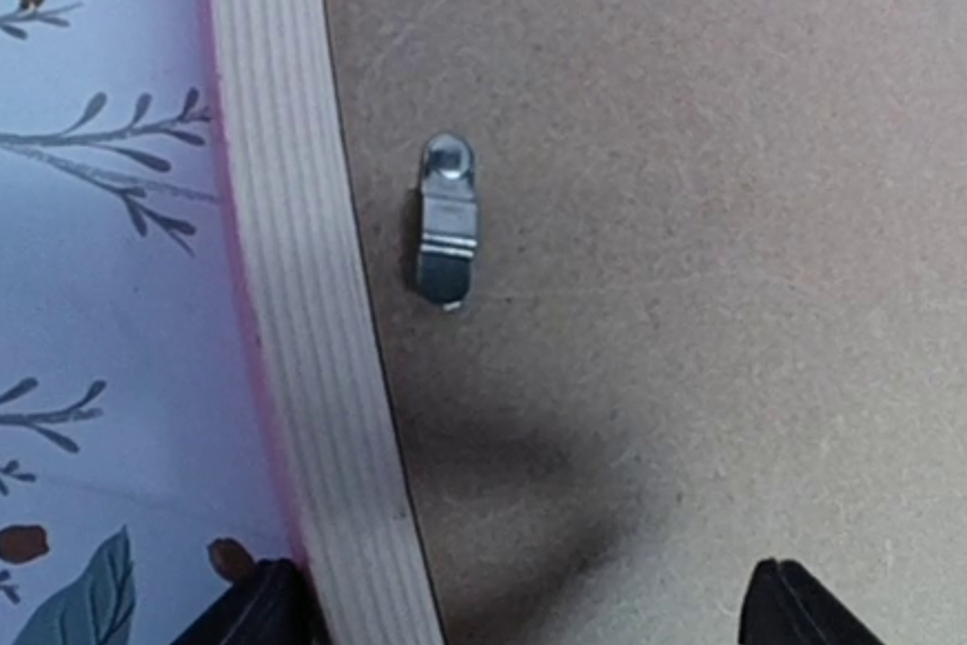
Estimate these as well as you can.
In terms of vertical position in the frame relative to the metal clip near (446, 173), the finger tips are further down.
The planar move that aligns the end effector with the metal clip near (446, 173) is 1.2 cm left and 4.6 cm up.
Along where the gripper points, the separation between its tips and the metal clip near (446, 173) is 4.0 cm.
